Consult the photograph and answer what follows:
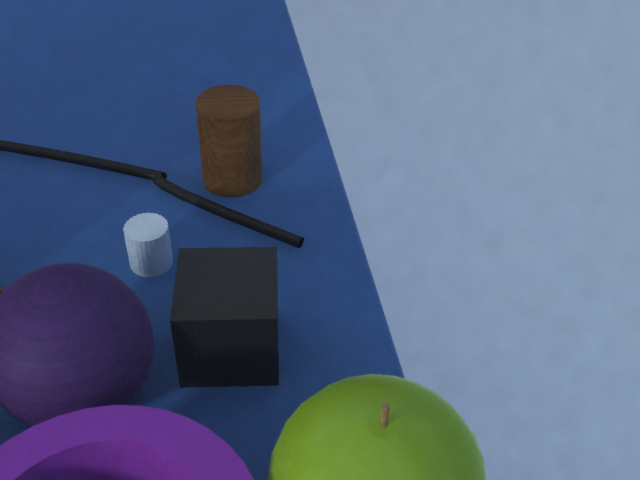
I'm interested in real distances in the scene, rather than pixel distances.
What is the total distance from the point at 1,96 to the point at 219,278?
263mm

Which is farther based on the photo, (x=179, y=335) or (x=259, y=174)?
(x=259, y=174)

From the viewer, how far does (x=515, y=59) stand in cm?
237.3

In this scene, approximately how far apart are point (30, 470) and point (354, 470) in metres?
0.108

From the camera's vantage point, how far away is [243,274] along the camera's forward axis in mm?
346

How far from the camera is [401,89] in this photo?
2.239 meters

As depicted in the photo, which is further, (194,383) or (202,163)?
(202,163)

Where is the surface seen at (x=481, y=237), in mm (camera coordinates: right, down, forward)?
(353, -5, 1793)

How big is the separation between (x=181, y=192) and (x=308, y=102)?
12.2cm

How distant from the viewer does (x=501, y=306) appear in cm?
163.9

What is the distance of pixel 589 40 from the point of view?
97.09 inches

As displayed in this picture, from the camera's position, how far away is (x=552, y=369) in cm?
152.2

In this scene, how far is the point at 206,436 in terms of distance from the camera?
0.280 m

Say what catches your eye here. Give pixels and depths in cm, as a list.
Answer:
- cylinder [230,140]: 42.6 cm
- cube [226,317]: 32.8 cm

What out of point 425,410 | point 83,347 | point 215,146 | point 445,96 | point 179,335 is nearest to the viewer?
point 425,410

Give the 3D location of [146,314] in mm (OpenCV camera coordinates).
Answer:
(-70, 30, 329)

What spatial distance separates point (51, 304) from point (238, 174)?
0.163 metres

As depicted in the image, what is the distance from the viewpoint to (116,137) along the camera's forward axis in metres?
0.492
